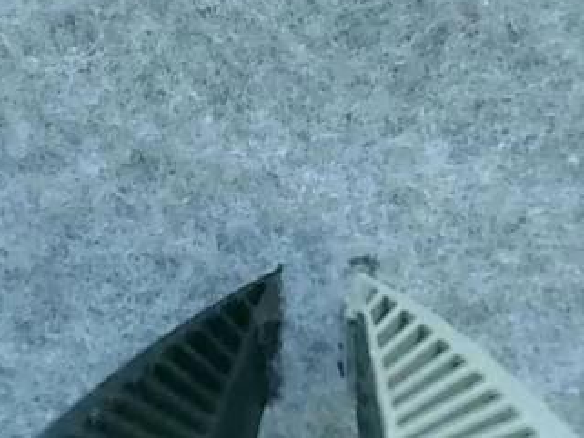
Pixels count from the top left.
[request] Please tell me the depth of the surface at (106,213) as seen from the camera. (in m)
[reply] 0.139 m.
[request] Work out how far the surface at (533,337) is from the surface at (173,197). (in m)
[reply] 0.063 m.
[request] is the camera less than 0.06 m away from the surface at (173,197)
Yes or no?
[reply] No.
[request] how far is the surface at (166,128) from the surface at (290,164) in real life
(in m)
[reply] 0.022 m.
